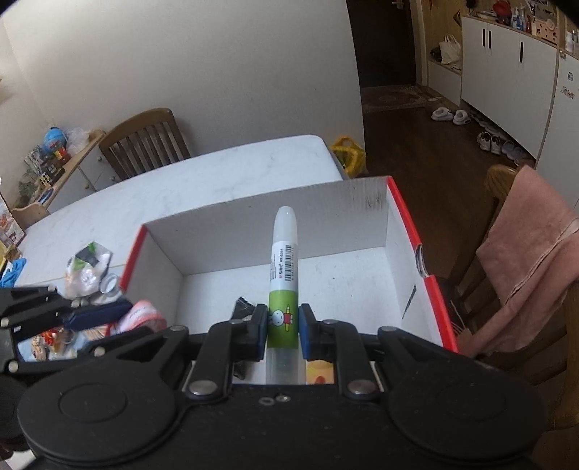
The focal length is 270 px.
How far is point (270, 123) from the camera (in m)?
1.18
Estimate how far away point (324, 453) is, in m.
0.04
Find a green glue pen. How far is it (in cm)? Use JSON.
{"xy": [282, 359], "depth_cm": 12.3}
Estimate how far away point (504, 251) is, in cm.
34.3
